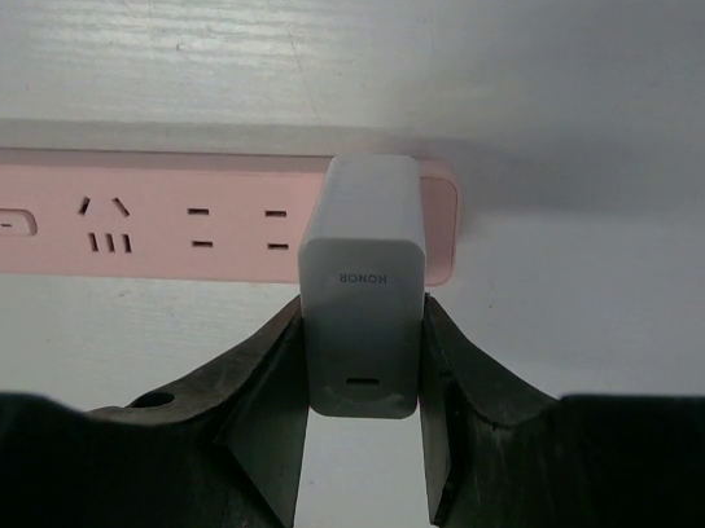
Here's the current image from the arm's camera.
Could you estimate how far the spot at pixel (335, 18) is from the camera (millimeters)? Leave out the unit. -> 176
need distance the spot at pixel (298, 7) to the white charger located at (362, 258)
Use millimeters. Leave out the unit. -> 109
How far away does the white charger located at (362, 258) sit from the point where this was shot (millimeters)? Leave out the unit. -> 117
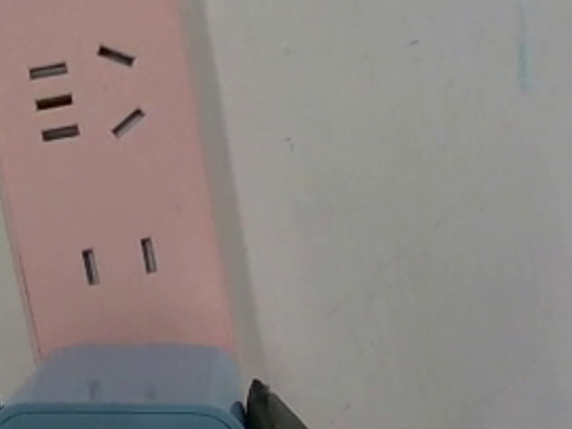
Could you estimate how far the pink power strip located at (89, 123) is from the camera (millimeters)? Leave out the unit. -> 155
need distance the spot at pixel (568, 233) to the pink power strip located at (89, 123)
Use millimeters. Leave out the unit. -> 138
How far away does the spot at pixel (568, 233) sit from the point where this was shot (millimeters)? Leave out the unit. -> 235
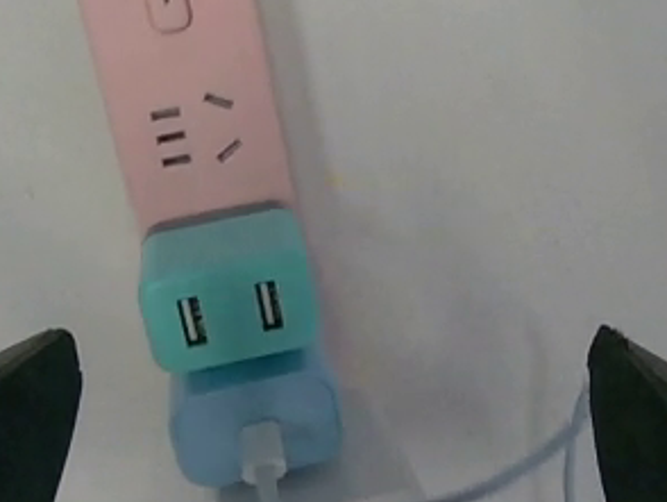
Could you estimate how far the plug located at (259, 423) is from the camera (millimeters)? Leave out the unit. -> 216
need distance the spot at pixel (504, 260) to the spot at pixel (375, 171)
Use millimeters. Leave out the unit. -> 54
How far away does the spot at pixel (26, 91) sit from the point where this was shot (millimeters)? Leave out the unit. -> 251
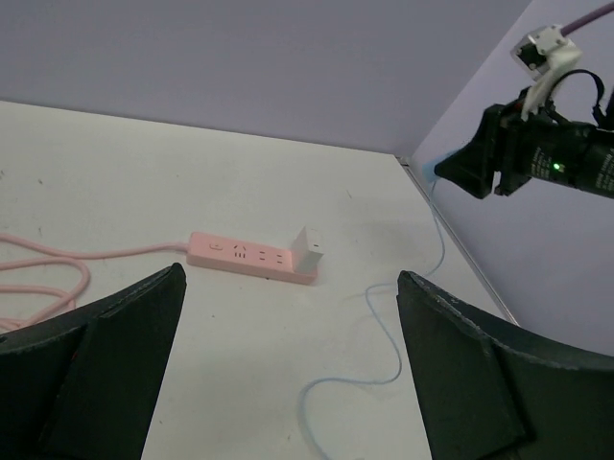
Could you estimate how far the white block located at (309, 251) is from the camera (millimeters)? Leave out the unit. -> 552
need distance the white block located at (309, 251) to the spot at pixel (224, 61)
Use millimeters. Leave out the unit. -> 390
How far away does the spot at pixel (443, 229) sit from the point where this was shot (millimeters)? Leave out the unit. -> 905
